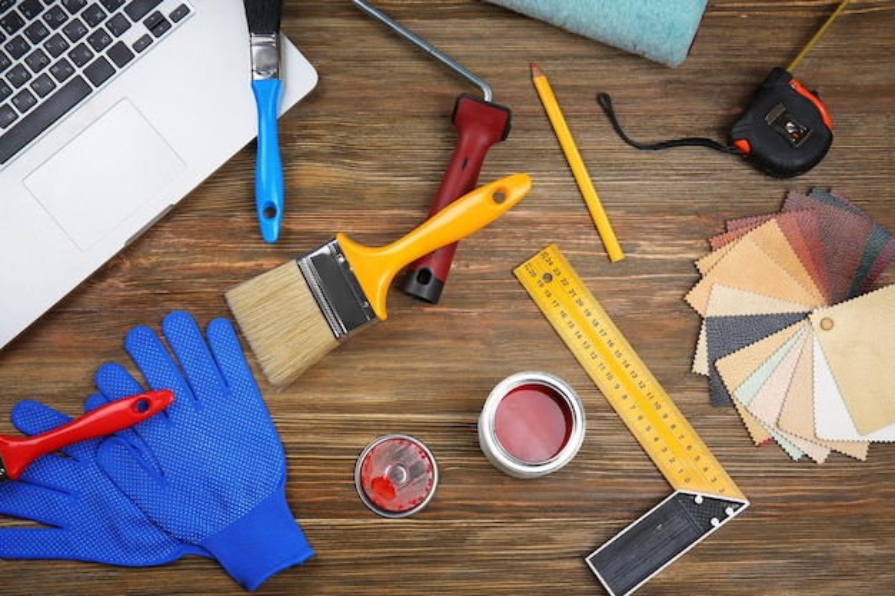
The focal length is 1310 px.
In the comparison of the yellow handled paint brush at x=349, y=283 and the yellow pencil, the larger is the yellow handled paint brush.
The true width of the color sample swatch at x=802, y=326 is 6.1 in.
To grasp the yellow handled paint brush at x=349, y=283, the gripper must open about 2.7 in.
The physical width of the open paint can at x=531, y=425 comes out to 3.0 in.
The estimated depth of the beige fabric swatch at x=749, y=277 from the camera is 40.5 in.
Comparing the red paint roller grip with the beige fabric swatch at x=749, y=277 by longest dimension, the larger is the red paint roller grip.
